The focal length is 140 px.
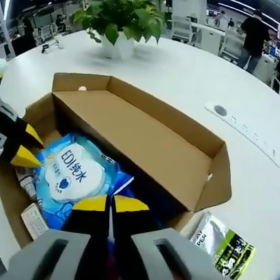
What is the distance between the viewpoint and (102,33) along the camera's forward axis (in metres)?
0.416

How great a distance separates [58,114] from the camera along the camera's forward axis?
0.834 feet

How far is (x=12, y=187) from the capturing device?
141mm

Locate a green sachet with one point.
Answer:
[226,244]

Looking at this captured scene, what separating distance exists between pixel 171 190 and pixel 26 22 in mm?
6217

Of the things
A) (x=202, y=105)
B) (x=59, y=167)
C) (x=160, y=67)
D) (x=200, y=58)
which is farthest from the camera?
(x=200, y=58)

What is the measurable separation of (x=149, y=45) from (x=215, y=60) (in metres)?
0.381

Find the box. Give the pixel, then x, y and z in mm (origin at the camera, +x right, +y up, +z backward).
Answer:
(164,148), at (36, -12, -202)

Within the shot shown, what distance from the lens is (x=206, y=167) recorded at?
206 millimetres

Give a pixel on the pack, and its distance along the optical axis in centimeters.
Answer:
(70, 173), 16.2 centimeters

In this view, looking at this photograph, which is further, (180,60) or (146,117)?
(180,60)

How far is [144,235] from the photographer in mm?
60

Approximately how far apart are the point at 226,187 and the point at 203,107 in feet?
0.921

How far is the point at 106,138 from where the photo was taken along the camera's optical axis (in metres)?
0.163

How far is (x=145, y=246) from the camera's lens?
0.053 m

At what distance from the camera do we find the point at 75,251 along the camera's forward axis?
0.142 ft

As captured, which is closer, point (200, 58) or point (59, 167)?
point (59, 167)

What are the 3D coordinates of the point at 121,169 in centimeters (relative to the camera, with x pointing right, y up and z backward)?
(-2.0, -3.3, -15.5)

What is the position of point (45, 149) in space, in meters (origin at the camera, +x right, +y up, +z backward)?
(-0.153, -0.017, -0.199)

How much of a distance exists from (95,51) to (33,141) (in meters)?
0.632
